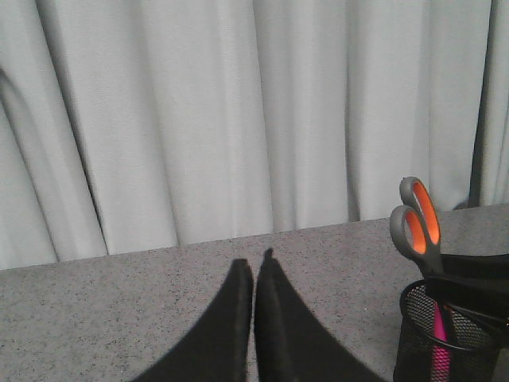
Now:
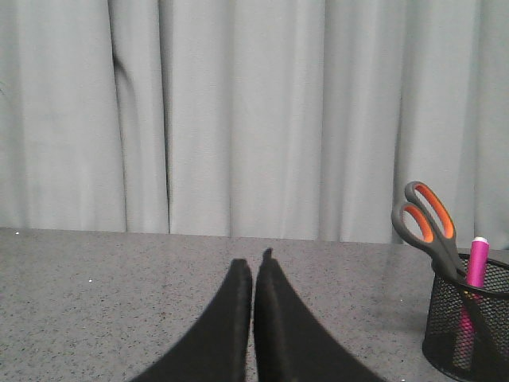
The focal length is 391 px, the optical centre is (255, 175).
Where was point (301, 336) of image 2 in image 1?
on the gripper
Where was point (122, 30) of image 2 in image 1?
out of view
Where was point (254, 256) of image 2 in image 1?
[207, 272]
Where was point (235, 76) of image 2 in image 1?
[153, 66]
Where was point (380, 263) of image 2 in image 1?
[340, 255]
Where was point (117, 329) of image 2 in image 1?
out of view
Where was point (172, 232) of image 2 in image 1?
[112, 252]
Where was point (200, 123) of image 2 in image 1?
[119, 131]
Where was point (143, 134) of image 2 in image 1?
[50, 153]
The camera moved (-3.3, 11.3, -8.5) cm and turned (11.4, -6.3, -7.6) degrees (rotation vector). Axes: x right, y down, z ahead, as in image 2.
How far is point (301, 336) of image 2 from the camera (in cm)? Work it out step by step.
Same point in image 1: it moves with the camera, so can't triangulate
Depth ≈ 7.4 cm
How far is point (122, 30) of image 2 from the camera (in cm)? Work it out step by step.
Same point in image 1: out of view, so can't triangulate
Depth ≈ 61.4 cm
